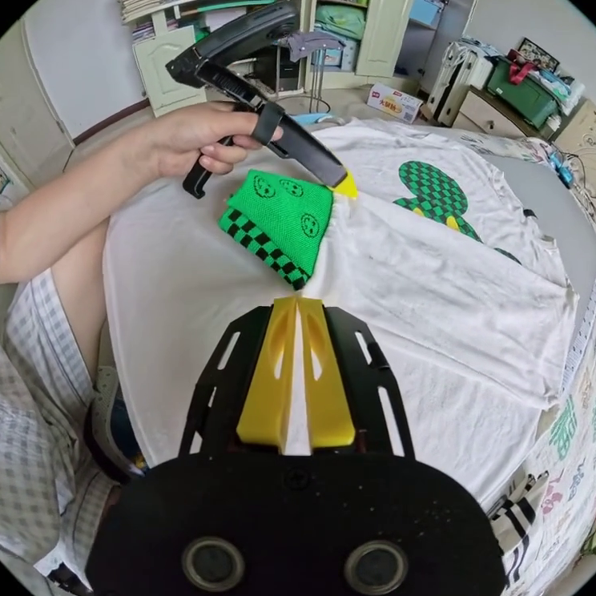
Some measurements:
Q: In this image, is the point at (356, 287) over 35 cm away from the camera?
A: no
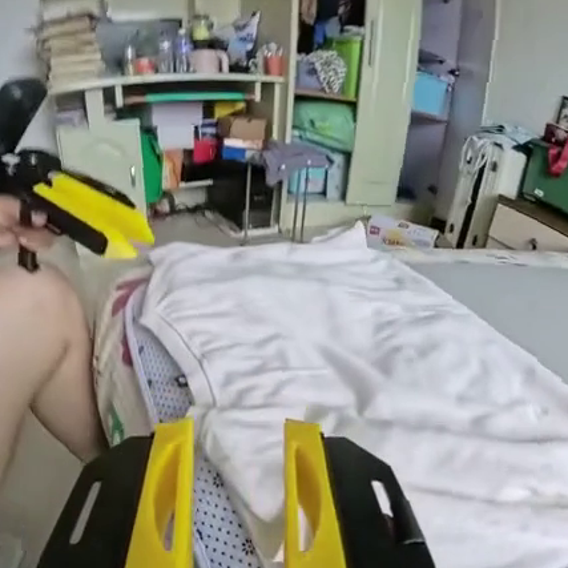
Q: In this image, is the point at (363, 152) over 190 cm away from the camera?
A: yes
